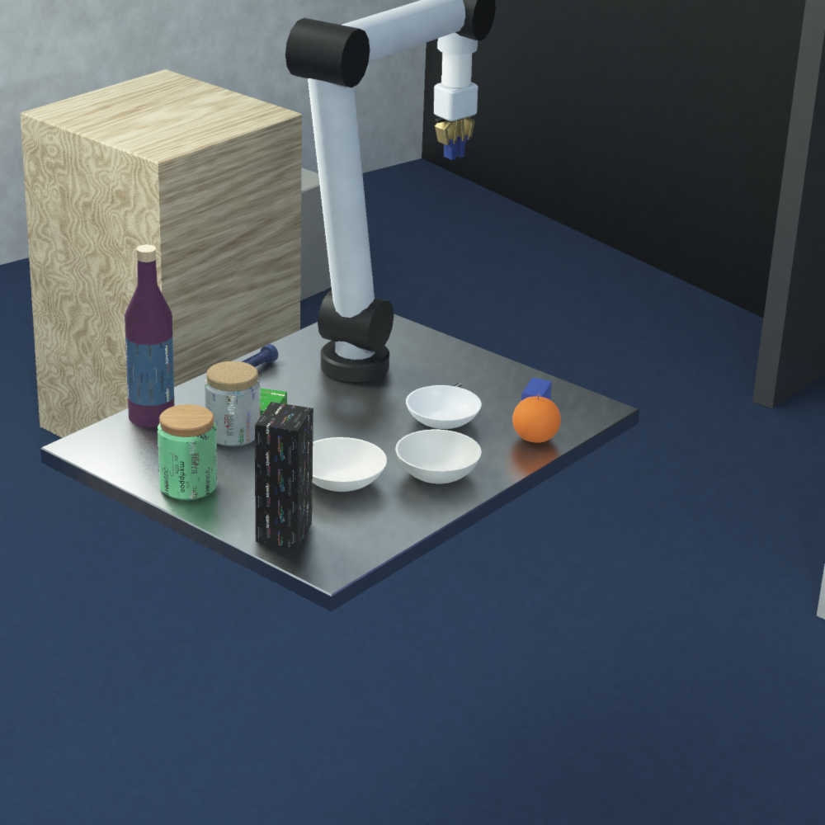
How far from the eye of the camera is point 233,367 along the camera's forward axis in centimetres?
311.1

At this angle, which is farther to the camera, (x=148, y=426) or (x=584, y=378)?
(x=584, y=378)

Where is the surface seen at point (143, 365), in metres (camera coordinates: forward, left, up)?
(3.112, 0.432, 0.075)

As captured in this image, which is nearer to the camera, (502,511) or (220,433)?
(220,433)

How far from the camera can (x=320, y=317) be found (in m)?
3.314

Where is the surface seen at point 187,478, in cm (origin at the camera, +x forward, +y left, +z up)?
(293.9, 34.2, -10.1)

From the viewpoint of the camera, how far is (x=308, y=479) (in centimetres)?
285.3

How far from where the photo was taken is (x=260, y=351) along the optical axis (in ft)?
11.113

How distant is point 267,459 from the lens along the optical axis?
279.3 centimetres

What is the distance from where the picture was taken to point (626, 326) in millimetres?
5548

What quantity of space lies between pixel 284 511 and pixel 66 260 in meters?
1.932

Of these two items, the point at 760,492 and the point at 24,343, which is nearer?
the point at 760,492

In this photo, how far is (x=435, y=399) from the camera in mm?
3254

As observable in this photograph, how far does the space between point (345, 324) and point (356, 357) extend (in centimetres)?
6.9

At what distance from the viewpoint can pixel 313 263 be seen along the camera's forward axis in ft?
18.382

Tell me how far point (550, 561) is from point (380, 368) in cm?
121.8

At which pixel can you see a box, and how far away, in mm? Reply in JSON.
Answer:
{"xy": [283, 474], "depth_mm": 2798}

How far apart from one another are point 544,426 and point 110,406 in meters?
1.807
